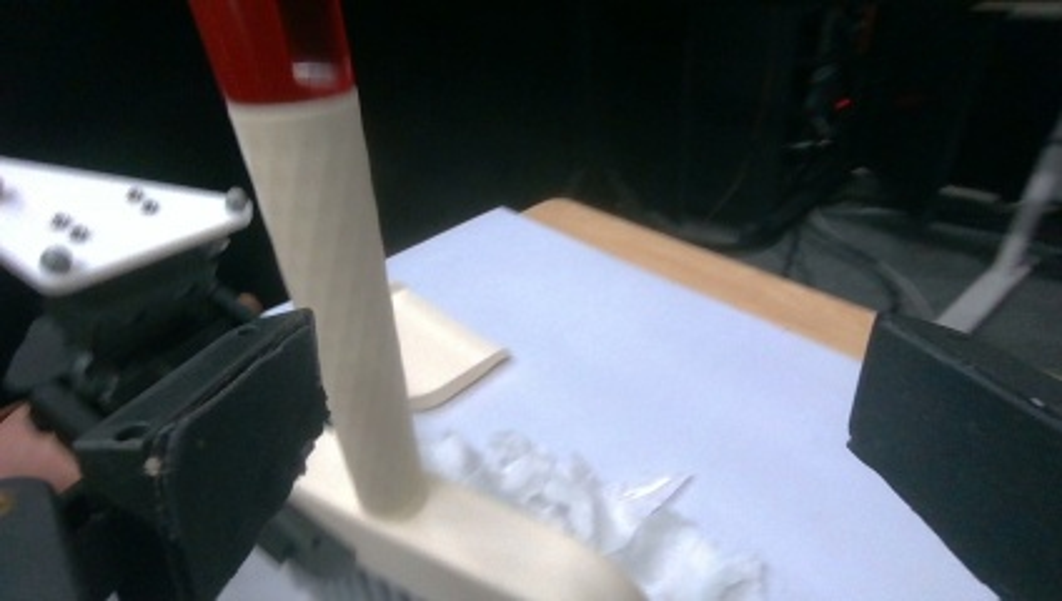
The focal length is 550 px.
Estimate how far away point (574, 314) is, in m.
0.510
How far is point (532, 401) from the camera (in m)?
0.422
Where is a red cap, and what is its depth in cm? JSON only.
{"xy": [274, 41], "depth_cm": 8.8}
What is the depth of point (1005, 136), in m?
1.538
